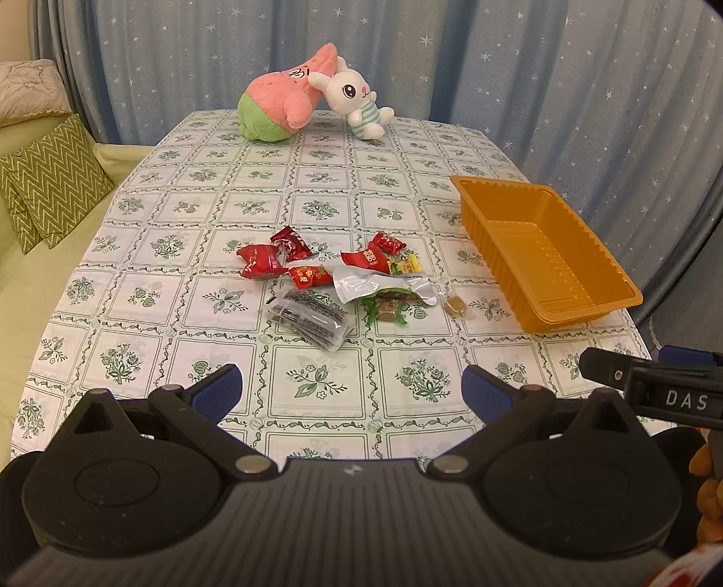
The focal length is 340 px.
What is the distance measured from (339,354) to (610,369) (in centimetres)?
23.7

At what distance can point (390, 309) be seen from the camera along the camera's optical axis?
0.347 m

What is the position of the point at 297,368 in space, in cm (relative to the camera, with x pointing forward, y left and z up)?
(30.5, 5.1, -7.7)

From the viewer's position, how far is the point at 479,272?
421 mm

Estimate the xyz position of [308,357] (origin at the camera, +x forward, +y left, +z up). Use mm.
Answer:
(315, 41, -68)

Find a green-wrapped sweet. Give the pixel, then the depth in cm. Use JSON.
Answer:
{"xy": [387, 310], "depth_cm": 34.5}

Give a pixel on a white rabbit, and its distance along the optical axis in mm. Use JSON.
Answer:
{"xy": [355, 102], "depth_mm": 591}

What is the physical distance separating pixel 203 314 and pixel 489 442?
1.069ft

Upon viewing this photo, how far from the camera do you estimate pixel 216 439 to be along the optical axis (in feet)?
0.221

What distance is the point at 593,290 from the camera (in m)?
0.403

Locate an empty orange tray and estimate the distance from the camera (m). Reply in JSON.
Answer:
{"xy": [583, 312], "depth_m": 0.304}

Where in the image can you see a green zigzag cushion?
[50,181]

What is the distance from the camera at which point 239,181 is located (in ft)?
1.649

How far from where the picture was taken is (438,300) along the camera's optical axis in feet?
1.250

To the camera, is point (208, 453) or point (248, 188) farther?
point (248, 188)

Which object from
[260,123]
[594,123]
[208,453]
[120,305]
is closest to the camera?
[208,453]

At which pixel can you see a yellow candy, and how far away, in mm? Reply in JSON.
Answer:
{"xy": [407, 264], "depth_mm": 393}

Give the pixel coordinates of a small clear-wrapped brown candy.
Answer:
[457,306]

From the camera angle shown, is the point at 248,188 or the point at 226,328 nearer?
the point at 226,328

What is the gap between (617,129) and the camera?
26.71 inches

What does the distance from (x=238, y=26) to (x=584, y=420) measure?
1.102 meters

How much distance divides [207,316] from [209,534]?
31.9 cm

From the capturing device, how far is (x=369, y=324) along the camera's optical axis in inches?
13.70
